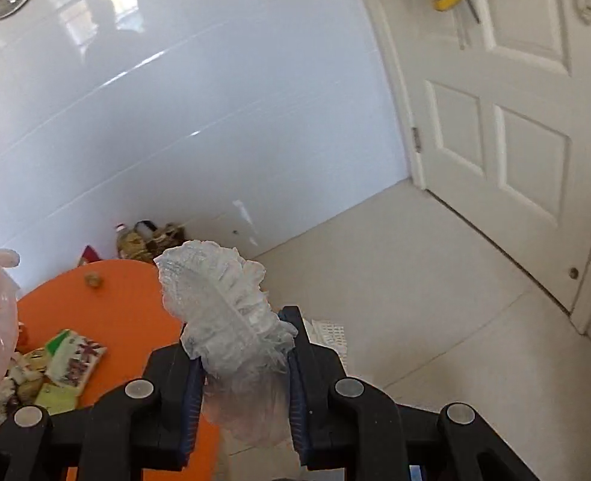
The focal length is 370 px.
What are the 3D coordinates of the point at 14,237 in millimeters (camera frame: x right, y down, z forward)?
(-970, 2, 1025)

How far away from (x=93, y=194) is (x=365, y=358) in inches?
37.80

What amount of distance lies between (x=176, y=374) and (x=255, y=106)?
1.10 meters

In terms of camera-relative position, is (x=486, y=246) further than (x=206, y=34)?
Yes

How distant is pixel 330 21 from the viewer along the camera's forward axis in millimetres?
1011

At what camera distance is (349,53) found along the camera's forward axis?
42.87 inches

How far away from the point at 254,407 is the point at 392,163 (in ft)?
4.52

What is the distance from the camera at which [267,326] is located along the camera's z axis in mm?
106

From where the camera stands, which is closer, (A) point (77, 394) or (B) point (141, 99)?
(A) point (77, 394)

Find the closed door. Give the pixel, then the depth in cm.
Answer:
(519, 115), 69.9 cm

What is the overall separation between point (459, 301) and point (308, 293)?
1.572 ft

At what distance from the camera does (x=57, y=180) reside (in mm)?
990

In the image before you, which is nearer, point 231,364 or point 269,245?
point 231,364

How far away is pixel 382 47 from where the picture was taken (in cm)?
108.6

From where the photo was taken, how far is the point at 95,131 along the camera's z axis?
96.0 centimetres

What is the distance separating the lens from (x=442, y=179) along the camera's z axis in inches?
47.95

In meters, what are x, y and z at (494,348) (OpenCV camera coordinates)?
(0.523, 0.277, 0.835)

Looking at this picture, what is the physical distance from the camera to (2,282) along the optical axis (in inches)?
5.25
